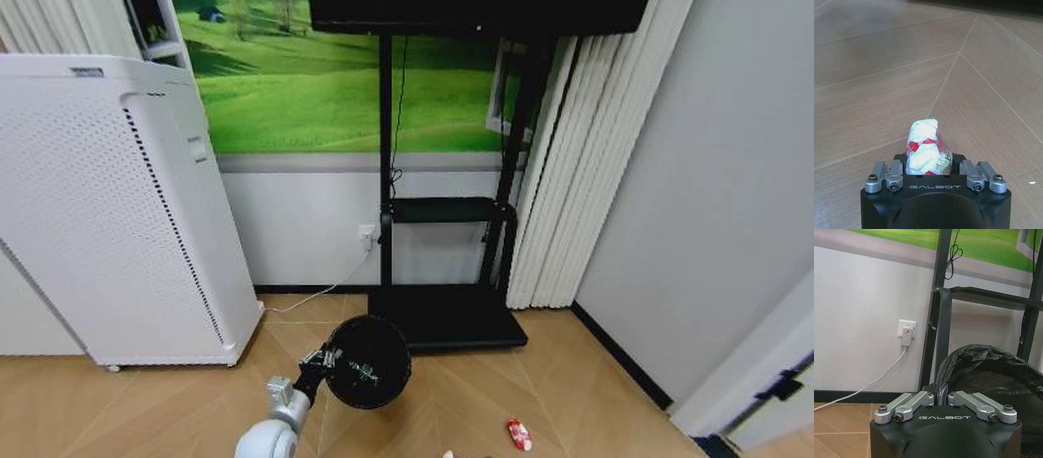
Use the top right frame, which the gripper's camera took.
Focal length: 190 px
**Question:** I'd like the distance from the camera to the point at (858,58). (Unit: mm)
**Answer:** Around 348 mm

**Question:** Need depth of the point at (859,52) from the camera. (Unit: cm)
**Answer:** Around 35.9 cm

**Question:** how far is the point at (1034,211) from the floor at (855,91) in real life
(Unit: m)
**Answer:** Around 0.284 m

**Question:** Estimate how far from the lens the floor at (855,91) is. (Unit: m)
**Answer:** Around 0.295 m

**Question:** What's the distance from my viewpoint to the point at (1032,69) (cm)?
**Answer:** Around 34.1 cm

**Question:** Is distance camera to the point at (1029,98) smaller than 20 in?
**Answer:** Yep

